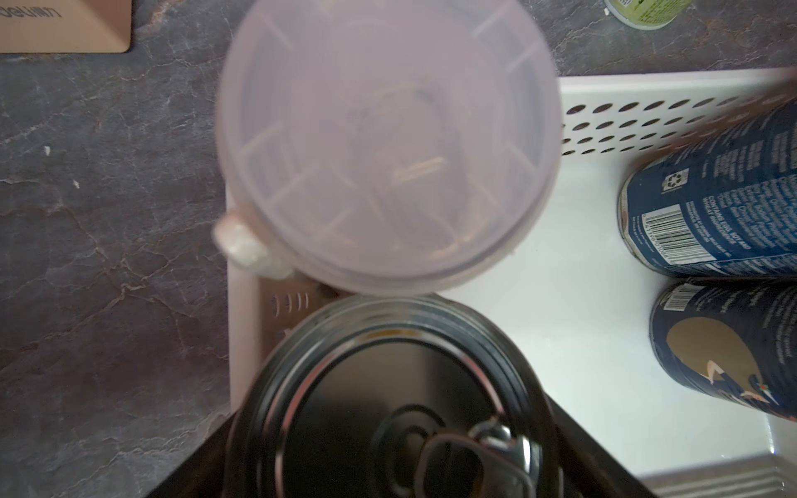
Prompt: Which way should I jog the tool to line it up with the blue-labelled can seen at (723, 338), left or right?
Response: right

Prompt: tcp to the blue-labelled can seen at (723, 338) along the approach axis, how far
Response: 5.7 centimeters

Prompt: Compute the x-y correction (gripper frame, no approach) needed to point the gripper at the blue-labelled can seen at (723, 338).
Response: 18.7 centimeters to the right; 2.7 centimeters down

